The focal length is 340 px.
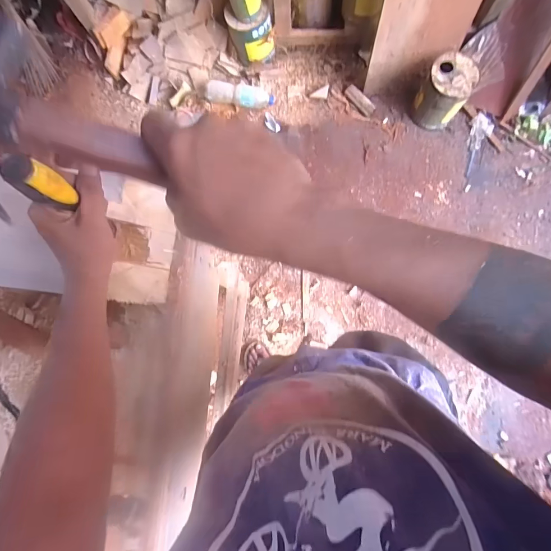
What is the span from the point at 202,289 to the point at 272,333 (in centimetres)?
73.0

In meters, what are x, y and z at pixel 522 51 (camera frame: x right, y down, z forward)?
(0.932, -0.845, 1.293)

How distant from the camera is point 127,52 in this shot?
1.50 m

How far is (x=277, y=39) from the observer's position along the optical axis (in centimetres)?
140.3

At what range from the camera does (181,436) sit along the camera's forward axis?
0.54 meters

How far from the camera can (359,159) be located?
54.70 inches

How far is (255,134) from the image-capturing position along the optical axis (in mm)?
220

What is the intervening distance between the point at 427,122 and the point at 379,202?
0.38 m

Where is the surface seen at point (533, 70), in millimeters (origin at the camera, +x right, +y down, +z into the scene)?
(962, -765, 1276)

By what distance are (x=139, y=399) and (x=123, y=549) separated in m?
0.20

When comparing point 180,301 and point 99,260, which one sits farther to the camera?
point 180,301

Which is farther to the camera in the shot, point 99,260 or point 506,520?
point 99,260

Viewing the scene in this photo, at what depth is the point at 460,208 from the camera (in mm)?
1359

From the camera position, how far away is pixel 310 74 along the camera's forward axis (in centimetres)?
147.4

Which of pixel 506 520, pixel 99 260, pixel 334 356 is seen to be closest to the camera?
pixel 506 520

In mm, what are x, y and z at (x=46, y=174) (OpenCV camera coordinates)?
(-186, -83, 279)

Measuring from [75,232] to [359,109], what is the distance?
4.491ft

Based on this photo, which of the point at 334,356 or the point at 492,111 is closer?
the point at 334,356

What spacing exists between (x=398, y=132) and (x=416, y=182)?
0.728ft

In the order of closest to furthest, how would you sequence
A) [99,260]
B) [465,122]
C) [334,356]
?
[99,260]
[334,356]
[465,122]

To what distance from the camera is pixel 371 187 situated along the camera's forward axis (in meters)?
1.37

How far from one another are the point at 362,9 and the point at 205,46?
0.64 metres

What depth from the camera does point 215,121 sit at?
206 mm
